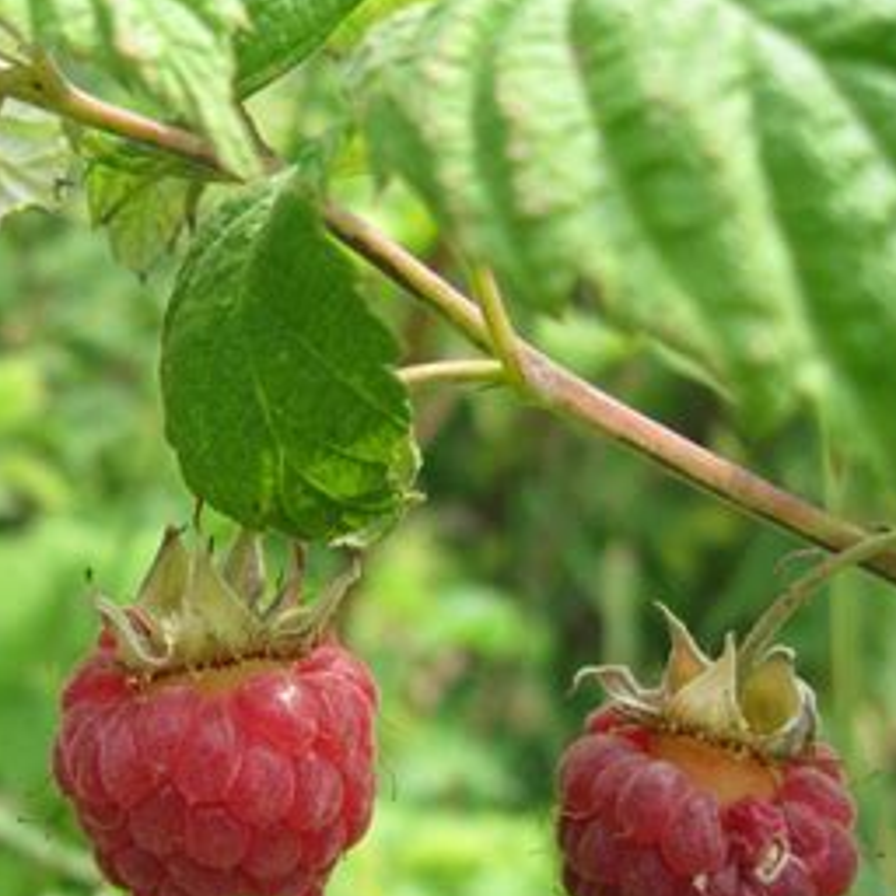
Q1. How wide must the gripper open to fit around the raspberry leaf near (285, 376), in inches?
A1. Around 0.5in.

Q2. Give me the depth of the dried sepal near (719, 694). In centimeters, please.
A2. Around 19.6cm.

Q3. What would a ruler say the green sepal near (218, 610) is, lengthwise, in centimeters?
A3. Around 1.5cm.

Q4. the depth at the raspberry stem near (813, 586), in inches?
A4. Around 7.2in.

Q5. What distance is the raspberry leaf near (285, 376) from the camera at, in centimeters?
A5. Around 17.7cm.

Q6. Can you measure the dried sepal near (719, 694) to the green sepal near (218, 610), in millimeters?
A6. Around 31mm.

